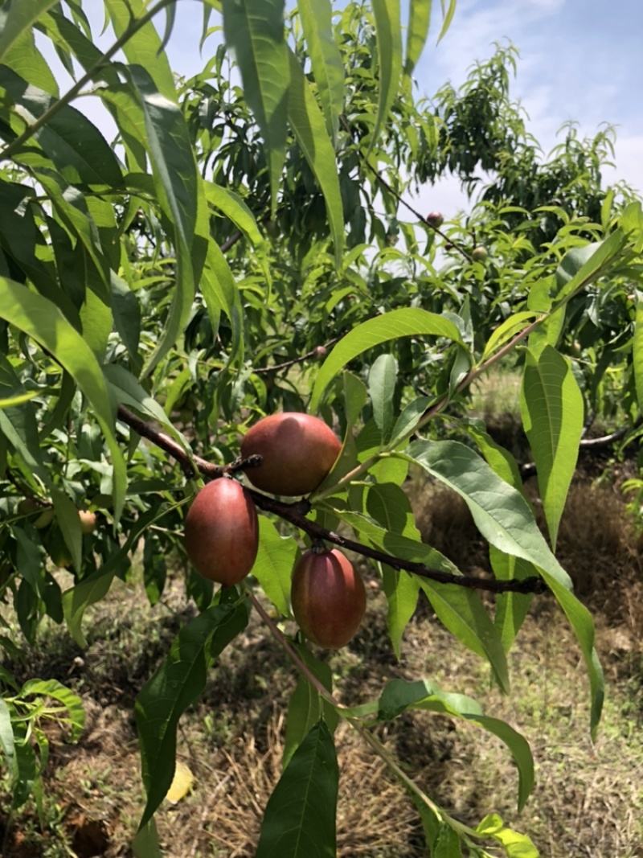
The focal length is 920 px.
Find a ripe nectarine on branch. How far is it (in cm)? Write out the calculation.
Pixel: (291, 453)
Opposite edges: (242, 457), (341, 445)
Apparent span = sqrt((341 - 242)**2 + (457 - 445)**2) = 100 px
True span ~ 4.9 cm
Distance = focal length * true span / apparent span = 920 * 4.9 / 100 = 45.1 cm
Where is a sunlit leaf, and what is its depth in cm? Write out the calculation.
Pixel: (510, 536)
Opposite edges: (444, 441), (603, 699)
Apparent span = sqrt((603 - 444)**2 + (699 - 441)**2) = 303 px
True span ~ 13.2 cm
Distance = focal length * true span / apparent span = 920 * 13.2 / 303 = 40.1 cm
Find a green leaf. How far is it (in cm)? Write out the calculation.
Pixel: (170, 197)
Opposite edges: (142, 68), (161, 359)
Apparent span = sqrt((161 - 142)**2 + (359 - 68)**2) = 292 px
True span ~ 11.1 cm
Distance = focal length * true span / apparent span = 920 * 11.1 / 292 = 35.0 cm
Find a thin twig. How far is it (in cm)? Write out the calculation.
Pixel: (310, 526)
Opposite edges: (118, 416), (543, 591)
Apparent span = sqrt((543 - 118)**2 + (591 - 416)**2) = 460 px
True span ~ 22.3 cm
Distance = focal length * true span / apparent span = 920 * 22.3 / 460 = 44.6 cm
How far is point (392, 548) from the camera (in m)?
0.429
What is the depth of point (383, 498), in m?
0.467
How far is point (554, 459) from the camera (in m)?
0.446
